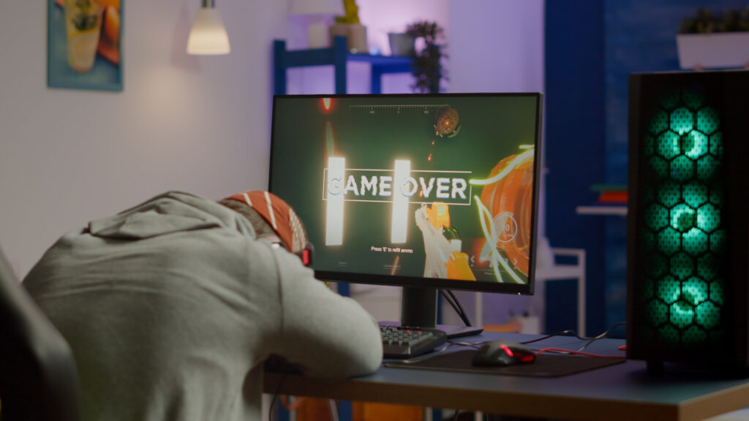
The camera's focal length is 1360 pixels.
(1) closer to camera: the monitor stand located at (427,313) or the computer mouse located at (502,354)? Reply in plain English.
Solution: The computer mouse is in front.
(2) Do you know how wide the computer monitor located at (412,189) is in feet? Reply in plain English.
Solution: 1.8 feet wide.
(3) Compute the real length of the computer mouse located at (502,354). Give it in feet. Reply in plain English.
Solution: It's about 0.4 feet long.
